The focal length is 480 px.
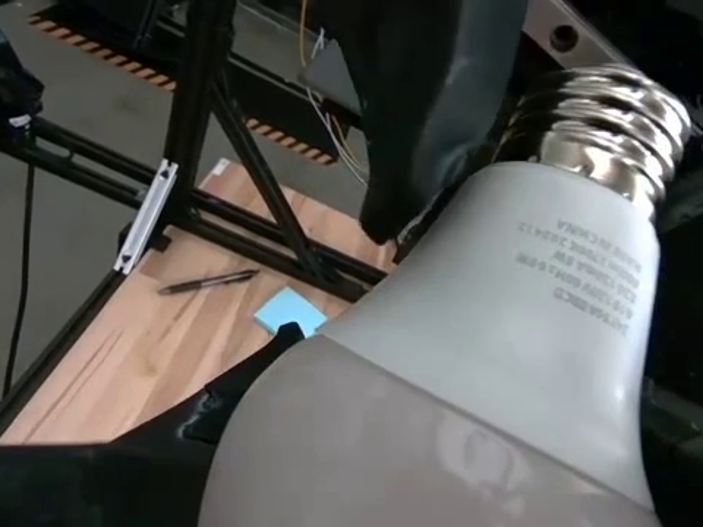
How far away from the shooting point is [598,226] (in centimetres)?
6.9

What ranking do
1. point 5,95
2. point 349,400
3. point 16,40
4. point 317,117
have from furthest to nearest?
point 317,117, point 16,40, point 5,95, point 349,400

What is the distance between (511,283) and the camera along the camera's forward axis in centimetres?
6.3

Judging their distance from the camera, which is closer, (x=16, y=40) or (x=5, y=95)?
(x=5, y=95)

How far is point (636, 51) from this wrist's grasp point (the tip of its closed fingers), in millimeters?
88

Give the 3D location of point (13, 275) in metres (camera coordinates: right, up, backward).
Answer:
(-0.974, -0.036, -1.399)

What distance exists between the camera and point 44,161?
0.663 m

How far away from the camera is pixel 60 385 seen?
49.8 cm

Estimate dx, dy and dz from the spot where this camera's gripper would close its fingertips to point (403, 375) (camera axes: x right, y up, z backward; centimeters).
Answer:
(-0.9, 0.6, 5.2)

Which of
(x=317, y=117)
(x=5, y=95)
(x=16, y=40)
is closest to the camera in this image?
(x=5, y=95)

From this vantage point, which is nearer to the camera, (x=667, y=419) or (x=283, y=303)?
(x=667, y=419)

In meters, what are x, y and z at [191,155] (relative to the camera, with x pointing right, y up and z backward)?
(-0.207, 0.139, -0.621)

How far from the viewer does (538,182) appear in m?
0.072

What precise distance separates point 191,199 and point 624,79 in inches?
26.25

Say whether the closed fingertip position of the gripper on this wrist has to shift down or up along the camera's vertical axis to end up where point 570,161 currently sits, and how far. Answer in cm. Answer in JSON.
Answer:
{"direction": "up", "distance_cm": 3.5}

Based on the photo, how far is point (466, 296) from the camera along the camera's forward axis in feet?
0.206

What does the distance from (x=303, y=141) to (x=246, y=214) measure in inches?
72.71

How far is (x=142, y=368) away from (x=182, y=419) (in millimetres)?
531

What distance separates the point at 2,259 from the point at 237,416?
168.8cm

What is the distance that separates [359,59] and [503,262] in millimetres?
39

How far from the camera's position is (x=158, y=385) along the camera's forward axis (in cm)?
53.6

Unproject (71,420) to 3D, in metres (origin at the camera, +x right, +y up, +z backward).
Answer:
(-0.279, -0.157, -0.479)

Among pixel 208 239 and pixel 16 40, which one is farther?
pixel 16 40

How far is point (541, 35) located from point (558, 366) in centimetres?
8.3

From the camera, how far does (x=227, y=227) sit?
726 millimetres

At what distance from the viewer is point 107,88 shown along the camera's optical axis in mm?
2186

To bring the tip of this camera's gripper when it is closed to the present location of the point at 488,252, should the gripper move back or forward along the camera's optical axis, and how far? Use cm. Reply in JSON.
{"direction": "back", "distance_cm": 4.2}
